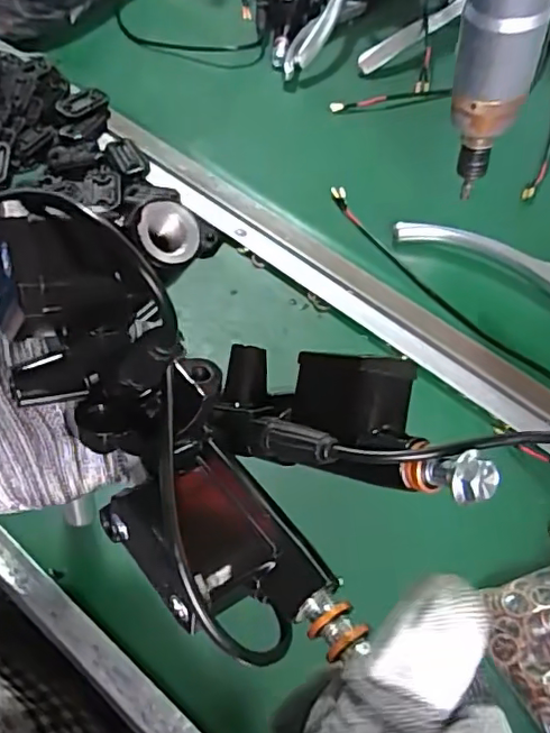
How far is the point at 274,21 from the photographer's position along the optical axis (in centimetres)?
61.4

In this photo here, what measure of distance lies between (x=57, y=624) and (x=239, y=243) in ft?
0.94

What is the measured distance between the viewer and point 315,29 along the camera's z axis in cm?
59.3

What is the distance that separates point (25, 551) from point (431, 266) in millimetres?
337

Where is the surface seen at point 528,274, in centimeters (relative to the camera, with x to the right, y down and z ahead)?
(17.7, -6.3, 44.6)

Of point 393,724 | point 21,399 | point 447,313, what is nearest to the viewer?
point 393,724

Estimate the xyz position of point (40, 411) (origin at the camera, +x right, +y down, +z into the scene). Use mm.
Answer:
(-85, 17, 229)

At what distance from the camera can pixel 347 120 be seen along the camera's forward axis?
567 mm

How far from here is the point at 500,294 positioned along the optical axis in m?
0.46

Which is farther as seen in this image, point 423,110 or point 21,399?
point 423,110

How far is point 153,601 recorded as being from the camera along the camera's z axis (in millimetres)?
334

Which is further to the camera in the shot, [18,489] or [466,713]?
[18,489]

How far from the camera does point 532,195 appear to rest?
1.687ft

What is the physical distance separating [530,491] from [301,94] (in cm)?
40.3

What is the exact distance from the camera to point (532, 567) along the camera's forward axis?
34.4cm

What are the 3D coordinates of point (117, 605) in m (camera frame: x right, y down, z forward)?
(-0.086, 0.131, 0.333)

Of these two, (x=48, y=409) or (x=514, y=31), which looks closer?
(x=48, y=409)

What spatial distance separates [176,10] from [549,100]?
1.230 feet

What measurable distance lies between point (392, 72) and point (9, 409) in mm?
512

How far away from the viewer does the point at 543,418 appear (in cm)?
39.2

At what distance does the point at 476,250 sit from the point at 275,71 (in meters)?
0.27

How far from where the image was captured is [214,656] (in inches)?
12.75

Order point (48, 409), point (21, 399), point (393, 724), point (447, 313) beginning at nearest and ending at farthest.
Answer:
point (393, 724)
point (21, 399)
point (48, 409)
point (447, 313)
